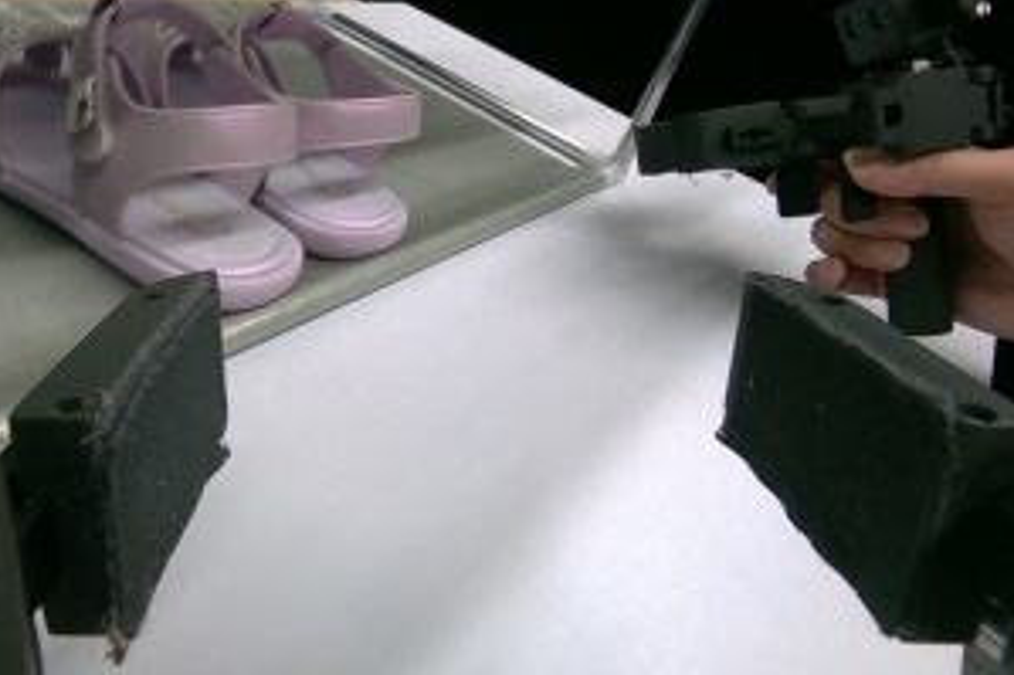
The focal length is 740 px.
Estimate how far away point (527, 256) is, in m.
0.329
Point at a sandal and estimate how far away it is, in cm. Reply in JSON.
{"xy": [140, 174], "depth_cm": 20.6}
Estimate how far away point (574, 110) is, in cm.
52.3
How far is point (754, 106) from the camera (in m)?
0.283
